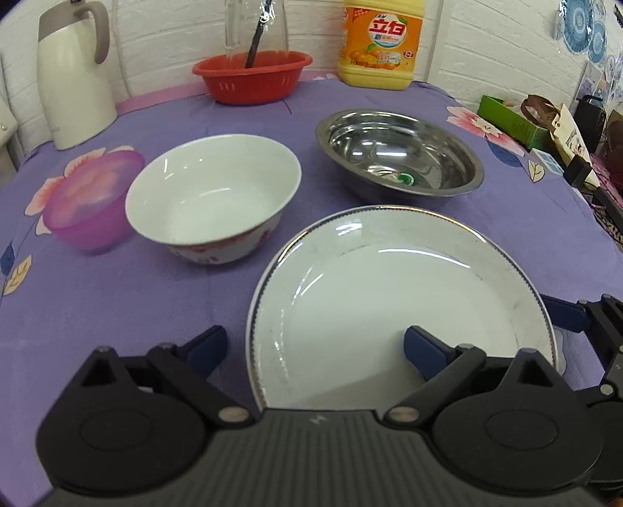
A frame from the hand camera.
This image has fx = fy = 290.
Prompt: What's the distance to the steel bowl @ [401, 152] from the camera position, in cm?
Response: 25.3 cm

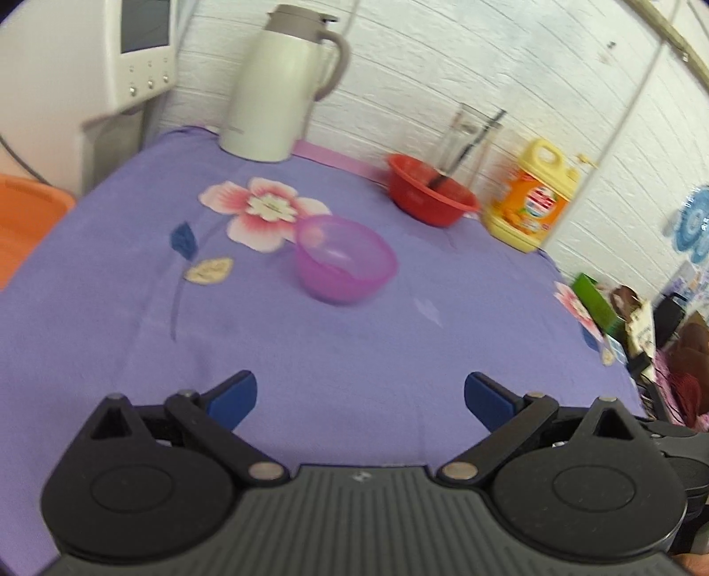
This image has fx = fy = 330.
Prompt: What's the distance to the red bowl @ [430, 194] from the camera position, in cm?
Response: 47.1 cm

